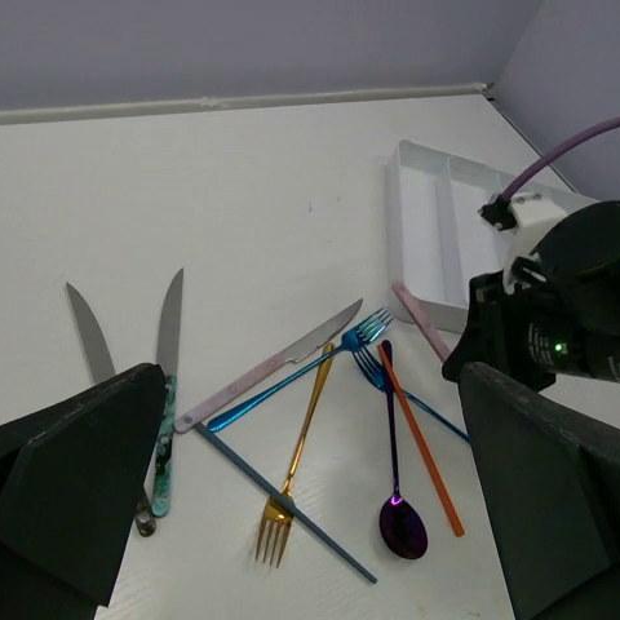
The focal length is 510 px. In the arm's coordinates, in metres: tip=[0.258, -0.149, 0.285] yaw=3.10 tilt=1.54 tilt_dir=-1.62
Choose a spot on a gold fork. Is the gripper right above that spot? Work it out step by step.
Gold fork: at (277, 522)
Going straight down, the gripper lands at: (221, 562)
Error right in the picture ≈ 0.039 m
Error up in the picture ≈ 0.031 m
Picture right, in the arm's axes = (cos(yaw), sin(yaw)) = (cos(3.10), sin(3.10)) = (-0.999, 0.042)
Picture up, in the arm's axes = (-sin(yaw), cos(yaw)) = (-0.042, -0.999)
Move = error right * picture right + error up * picture up = 0.039 * (-0.999, 0.042) + 0.031 * (-0.042, -0.999) = (-0.040, -0.029) m
Goal = tip + move = (0.258, -0.149) + (-0.040, -0.029) = (0.218, -0.178) m
Length of the move = sqrt((-0.040)^2 + (-0.029)^2) = 0.049 m
Lined up (within 0.02 m)? 0.049 >= 0.02, so no
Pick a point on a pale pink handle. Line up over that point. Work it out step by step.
Pale pink handle: at (265, 368)
Going straight down, the gripper lands at: (221, 562)
Error right in the picture ≈ 0.018 m
Error up in the picture ≈ 0.160 m
Picture right, in the arm's axes = (cos(yaw), sin(yaw)) = (cos(3.10), sin(3.10)) = (-0.999, 0.042)
Picture up, in the arm's axes = (-sin(yaw), cos(yaw)) = (-0.042, -0.999)
Move = error right * picture right + error up * picture up = 0.018 * (-0.999, 0.042) + 0.160 * (-0.042, -0.999) = (-0.025, -0.159) m
Goal = tip + move = (0.258, -0.149) + (-0.025, -0.159) = (0.233, -0.308) m
Length of the move = sqrt((-0.025)^2 + (-0.159)^2) = 0.161 m
Lined up already (within 0.02 m)? 0.161 >= 0.02, so no
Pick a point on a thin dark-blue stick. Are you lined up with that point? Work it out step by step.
Thin dark-blue stick: at (202, 429)
Going straight down, the gripper lands at: (221, 562)
Error right in the picture ≈ -0.028 m
Error up in the picture ≈ 0.097 m
Picture right, in the arm's axes = (cos(yaw), sin(yaw)) = (cos(3.10), sin(3.10)) = (-0.999, 0.042)
Picture up, in the arm's axes = (-sin(yaw), cos(yaw)) = (-0.042, -0.999)
Move = error right * picture right + error up * picture up = -0.028 * (-0.999, 0.042) + 0.097 * (-0.042, -0.999) = (0.024, -0.098) m
Goal = tip + move = (0.258, -0.149) + (0.024, -0.098) = (0.282, -0.247) m
Length of the move = sqrt(0.024^2 + (-0.098)^2) = 0.101 m
Lined up (within 0.02 m)? 0.101 >= 0.02, so no
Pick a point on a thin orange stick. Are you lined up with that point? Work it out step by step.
Thin orange stick: at (448, 506)
Going straight down, the gripper lands at: (221, 562)
Error right in the picture ≈ 0.187 m
Error up in the picture ≈ 0.054 m
Picture right, in the arm's axes = (cos(yaw), sin(yaw)) = (cos(3.10), sin(3.10)) = (-0.999, 0.042)
Picture up, in the arm's axes = (-sin(yaw), cos(yaw)) = (-0.042, -0.999)
Move = error right * picture right + error up * picture up = 0.187 * (-0.999, 0.042) + 0.054 * (-0.042, -0.999) = (-0.189, -0.046) m
Goal = tip + move = (0.258, -0.149) + (-0.189, -0.046) = (0.069, -0.195) m
Length of the move = sqrt((-0.189)^2 + (-0.046)^2) = 0.195 m
Lined up (within 0.02 m)? 0.195 >= 0.02, so no
